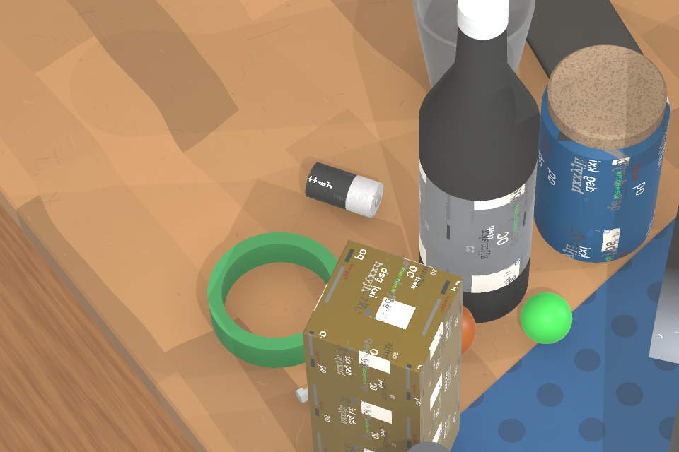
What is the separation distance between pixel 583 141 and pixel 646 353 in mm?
166

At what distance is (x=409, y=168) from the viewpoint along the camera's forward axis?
156.4cm

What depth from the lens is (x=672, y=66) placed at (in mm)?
1607

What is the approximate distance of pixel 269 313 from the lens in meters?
1.500

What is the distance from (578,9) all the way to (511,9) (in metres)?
0.086

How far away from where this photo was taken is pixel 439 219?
1.400m

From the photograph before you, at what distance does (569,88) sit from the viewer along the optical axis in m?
1.412

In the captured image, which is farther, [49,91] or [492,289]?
[49,91]

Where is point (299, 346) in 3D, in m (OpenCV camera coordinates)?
(-0.027, 0.081, 1.457)

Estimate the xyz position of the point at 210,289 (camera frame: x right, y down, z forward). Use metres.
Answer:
(-0.088, 0.044, 1.484)

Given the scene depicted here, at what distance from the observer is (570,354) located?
4.830 feet

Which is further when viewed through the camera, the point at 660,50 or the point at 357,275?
the point at 660,50

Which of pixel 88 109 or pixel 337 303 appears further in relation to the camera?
pixel 88 109

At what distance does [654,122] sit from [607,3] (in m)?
0.256

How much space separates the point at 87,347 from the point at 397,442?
1.178 metres

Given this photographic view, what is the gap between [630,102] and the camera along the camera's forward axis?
1.404 meters

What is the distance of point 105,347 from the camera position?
8.083ft
